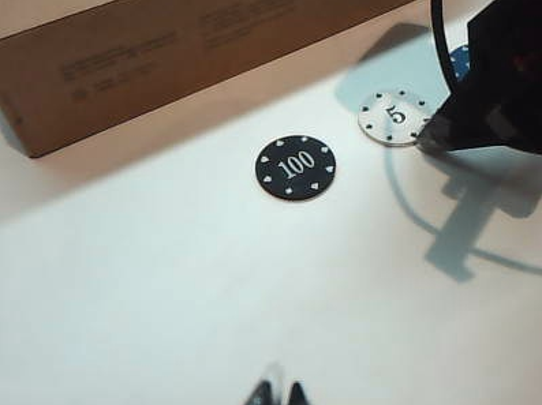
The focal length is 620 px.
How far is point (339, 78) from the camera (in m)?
0.334
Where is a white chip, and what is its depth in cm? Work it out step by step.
Pixel: (395, 116)
Edge pixels: (366, 99), (418, 131)
Apparent span = √((418 − 366)² + (131 − 99)²) = 61 px
True span ≈ 3.3 cm
Distance = focal length × true span / apparent span = 620 × 3.3 / 61 = 33.5 cm
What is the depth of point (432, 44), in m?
0.351
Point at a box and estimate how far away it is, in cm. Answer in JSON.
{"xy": [90, 27], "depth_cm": 27.0}
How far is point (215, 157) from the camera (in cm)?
29.8
